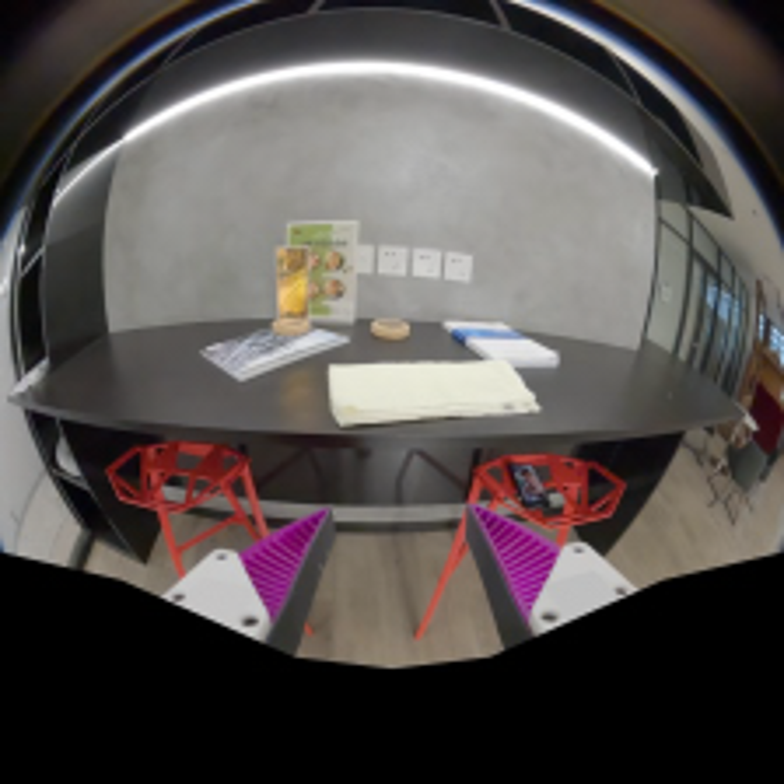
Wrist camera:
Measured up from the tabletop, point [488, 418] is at 0.0 cm.
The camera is 24.9 cm above the tabletop.
